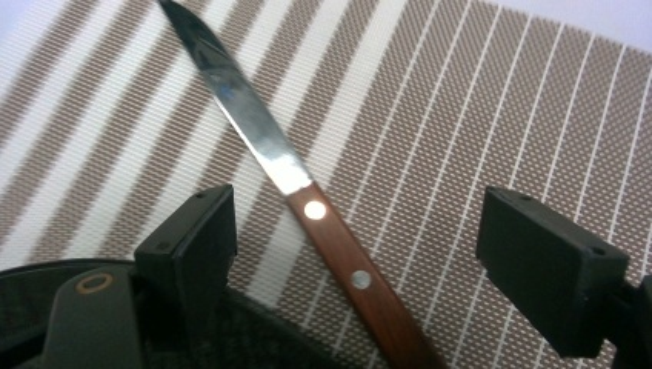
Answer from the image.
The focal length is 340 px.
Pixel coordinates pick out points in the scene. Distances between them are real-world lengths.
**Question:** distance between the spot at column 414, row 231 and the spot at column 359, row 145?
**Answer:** Around 38 mm

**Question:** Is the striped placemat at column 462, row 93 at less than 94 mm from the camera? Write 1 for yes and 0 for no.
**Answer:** 0

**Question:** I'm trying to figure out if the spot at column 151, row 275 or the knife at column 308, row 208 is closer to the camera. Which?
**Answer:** The spot at column 151, row 275

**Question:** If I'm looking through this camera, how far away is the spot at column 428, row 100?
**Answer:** Around 132 mm

